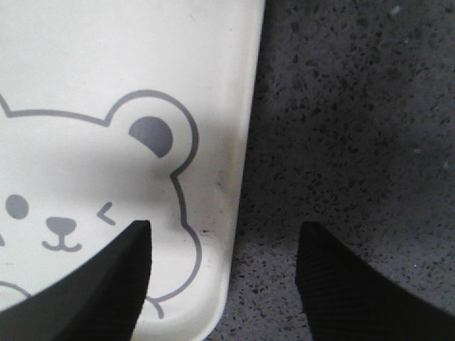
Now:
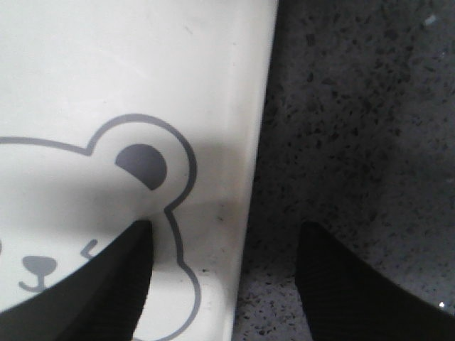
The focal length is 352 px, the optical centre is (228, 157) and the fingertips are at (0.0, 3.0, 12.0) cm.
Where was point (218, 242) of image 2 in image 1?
[217, 206]
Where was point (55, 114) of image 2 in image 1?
[79, 89]
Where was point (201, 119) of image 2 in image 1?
[202, 95]
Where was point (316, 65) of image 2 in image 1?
[300, 48]
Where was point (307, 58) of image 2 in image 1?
[292, 43]
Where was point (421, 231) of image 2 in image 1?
[394, 197]
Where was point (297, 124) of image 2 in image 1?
[284, 100]
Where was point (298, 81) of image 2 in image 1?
[285, 62]
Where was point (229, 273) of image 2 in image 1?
[226, 235]
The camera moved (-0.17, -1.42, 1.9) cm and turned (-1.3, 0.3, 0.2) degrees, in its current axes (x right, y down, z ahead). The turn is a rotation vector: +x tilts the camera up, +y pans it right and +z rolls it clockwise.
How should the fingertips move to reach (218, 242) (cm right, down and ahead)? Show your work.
Same point in image 1: (217, 206)
Lens distortion: small
Without the rotation = (217, 206) rotated by (1.3, -0.3, -0.2) degrees = (215, 198)
Disparity in y = 198 - 242 = -44 px
Pixels from centre = 198 - 157 = 41 px
Depth = (focal length × move down - pixels from centre × move ahead) / disparity = (352 × (-1.42) - 41 × 1.9) / (-44) = (-499.84 - 77.9) / (-44) = -577.74 / (-44) = 13.1 cm
Right of the camera = (x - centre x) × depth / focal length = (218 - 228) × 13.1 / 352 = -0.4 cm
Down from the camera = (y - centre y) × depth / focal length = (242 - 157) × 13.1 / 352 = 3.2 cm
From the fingertips = (right, down, depth) - fingertips = (-0.4, 3.2, 13.1) - (0.0, 3.0, 12.0) = (-0.4, 0.2, 1.1) cm
Between the fingers? maybe
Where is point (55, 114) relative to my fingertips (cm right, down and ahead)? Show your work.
Same point in image 1: (79, 89)
Lens distortion: small
Without the rotation = (79, 89) rotated by (1.3, -0.3, -0.2) degrees = (76, 81)
Disparity in y = 81 - 114 = -33 px
Pixels from centre = 81 - 157 = -76 px
Depth = (focal length × move down - pixels from centre × move ahead) / disparity = (352 × (-1.42) - (-76) × 1.9) / (-33) = (-499.84 - (-144.4)) / (-33) = -355.44 / (-33) = 10.8 cm
Right of the camera = (x - centre x) × depth / focal length = (55 - 228) × 10.8 / 352 = -5.3 cm
Down from the camera = (y - centre y) × depth / focal length = (114 - 157) × 10.8 / 352 = -1.3 cm
From the fingertips = (right, down, depth) - fingertips = (-5.3, -1.3, 10.8) - (0.0, 3.0, 12.0) = (-5.3, -4.3, -1.2) cm
Between the fingers? no
